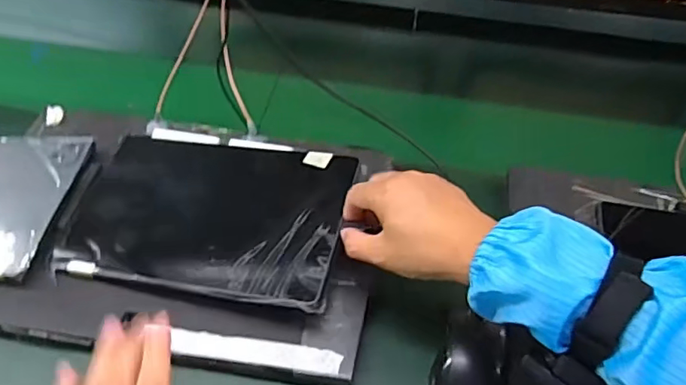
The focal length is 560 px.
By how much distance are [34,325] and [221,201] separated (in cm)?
18.8

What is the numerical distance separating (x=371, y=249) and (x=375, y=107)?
0.52 m

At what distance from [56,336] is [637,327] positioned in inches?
17.69

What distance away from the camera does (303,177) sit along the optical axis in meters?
0.54

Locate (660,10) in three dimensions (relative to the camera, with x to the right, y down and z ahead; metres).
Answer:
(0.455, -0.260, 0.801)

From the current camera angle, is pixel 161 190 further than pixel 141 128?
No

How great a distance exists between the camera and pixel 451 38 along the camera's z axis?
93.4 centimetres

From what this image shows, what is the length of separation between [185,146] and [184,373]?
237mm

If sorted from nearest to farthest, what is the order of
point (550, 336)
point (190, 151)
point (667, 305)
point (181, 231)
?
point (667, 305) → point (550, 336) → point (181, 231) → point (190, 151)

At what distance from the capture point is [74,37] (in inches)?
43.16

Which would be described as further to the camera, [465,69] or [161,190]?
[465,69]

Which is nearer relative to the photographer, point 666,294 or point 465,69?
point 666,294

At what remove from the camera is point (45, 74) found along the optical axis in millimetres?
734

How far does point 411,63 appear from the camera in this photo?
95.7cm

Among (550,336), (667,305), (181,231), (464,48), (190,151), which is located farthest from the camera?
(464,48)

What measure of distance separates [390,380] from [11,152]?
449mm

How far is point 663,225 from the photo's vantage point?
0.66m

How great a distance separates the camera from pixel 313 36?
98.1cm

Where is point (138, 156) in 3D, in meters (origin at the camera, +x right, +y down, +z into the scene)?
(-0.207, -0.034, 0.584)

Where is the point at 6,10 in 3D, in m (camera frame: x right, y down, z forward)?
(-0.596, -0.318, 1.058)

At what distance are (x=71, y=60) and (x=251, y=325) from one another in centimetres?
48.6

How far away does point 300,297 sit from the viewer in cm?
44.9

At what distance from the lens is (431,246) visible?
406 mm
